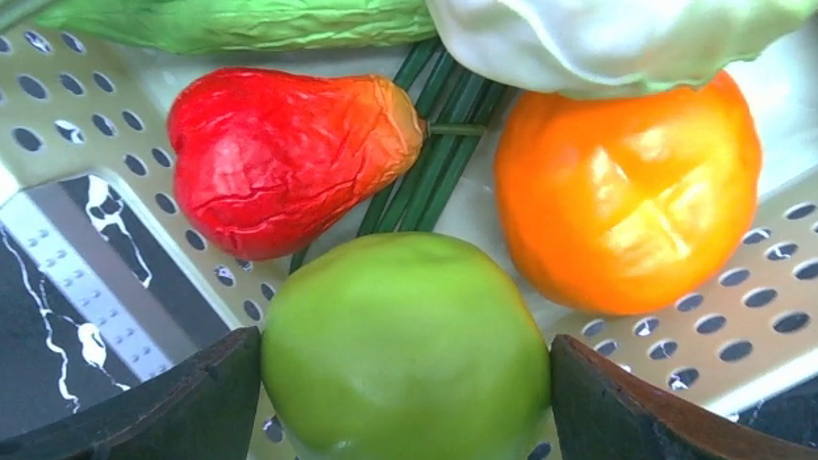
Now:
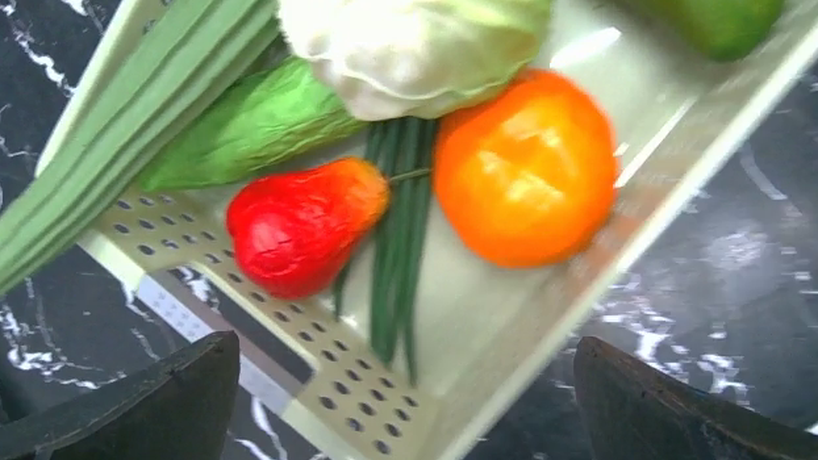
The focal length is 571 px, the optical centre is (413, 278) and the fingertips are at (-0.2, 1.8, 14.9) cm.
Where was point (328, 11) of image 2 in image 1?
out of view
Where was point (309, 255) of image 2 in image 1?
[290, 215]
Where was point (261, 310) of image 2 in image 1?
[193, 263]
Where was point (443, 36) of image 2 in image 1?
[712, 4]
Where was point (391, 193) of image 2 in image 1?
[422, 149]
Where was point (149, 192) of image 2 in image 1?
[46, 27]
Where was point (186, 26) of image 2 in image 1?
out of view
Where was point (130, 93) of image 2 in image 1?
out of view
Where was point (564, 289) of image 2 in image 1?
[614, 348]
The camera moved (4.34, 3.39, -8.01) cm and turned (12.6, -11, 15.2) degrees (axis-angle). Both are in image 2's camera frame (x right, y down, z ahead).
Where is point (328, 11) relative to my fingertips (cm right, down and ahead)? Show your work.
Same point in image 1: out of view, so can't triangulate
Depth by eye ≈ 16.4 cm
Right of the camera = (x − centre x) × depth / focal length = (328 − 413) × 16.4 / 571 = -2.4 cm
Down from the camera = (y − centre y) × depth / focal length = (11 − 278) × 16.4 / 571 = -7.7 cm
Offset = (right, down, depth) − fingertips = (-2.4, -7.7, 16.4) − (-0.2, 1.8, 14.9) = (-2.2, -9.5, 1.5) cm
Between the fingers? no
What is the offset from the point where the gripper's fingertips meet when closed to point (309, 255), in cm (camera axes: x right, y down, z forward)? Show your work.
Same point in image 1: (290, 215)
Lens distortion: small
Without the rotation = (290, 215) rotated by (-12.6, 11, -15.2) degrees = (405, 360)
Parallax in y = 360 − 255 = 105 px
Pixels from centre = 360 − 278 = 82 px
Depth = (focal length × move down − pixels from centre × move ahead) / parallax = (571 × 3.39 − 82 × (-8.01)) / 105 = (1935.69 − (-656.82)) / 105 = 2592.51 / 105 = 24.7 cm
Right of the camera = (x − centre x) × depth / focal length = (309 − 413) × 24.7 / 571 = -4.5 cm
Down from the camera = (y − centre y) × depth / focal length = (255 − 278) × 24.7 / 571 = -1.0 cm
Offset = (right, down, depth) − fingertips = (-4.5, -1.0, 24.7) − (-0.2, 1.8, 14.9) = (-4.3, -2.8, 9.8) cm
Between the fingers? no
